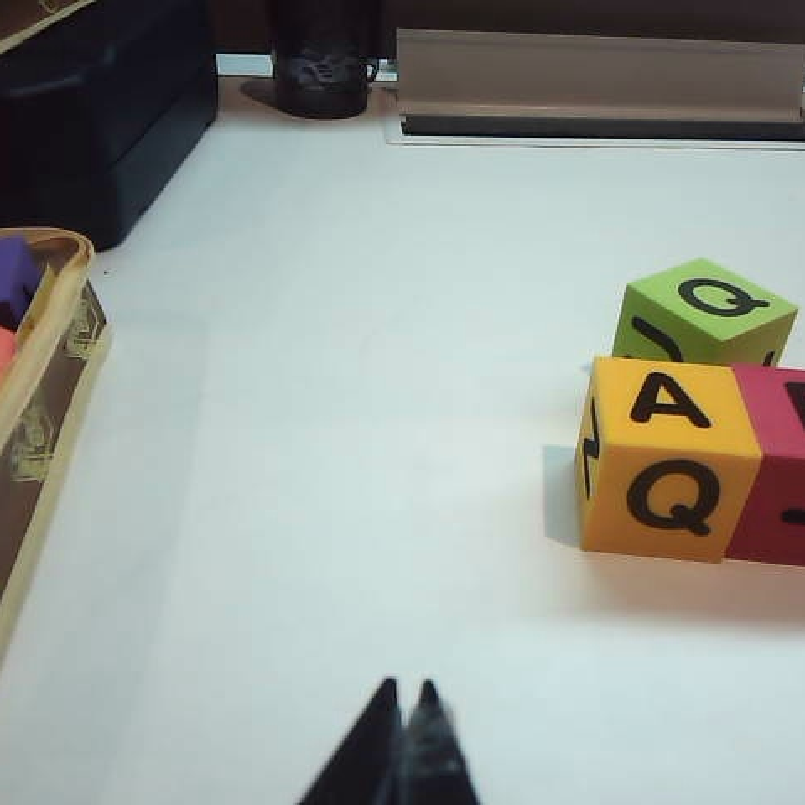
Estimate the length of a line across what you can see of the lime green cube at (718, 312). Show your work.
Actual span ≈ 7.0 cm
Endpoints: (621, 304), (794, 320)
Span in pixels = sqrt((794 - 621)^2 + (320 - 304)^2) = 174 px
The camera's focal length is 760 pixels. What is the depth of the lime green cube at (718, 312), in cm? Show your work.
Distance = focal length * actual span / span in pixels = 760 * 7.0 / 174 = 30.6 cm
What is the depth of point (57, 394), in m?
0.29
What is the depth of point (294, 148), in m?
0.55
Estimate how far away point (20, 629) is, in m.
0.23
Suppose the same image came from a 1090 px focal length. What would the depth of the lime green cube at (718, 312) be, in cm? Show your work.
Distance = focal length * actual span / span in pixels = 1090 * 7.0 / 174 = 43.9 cm
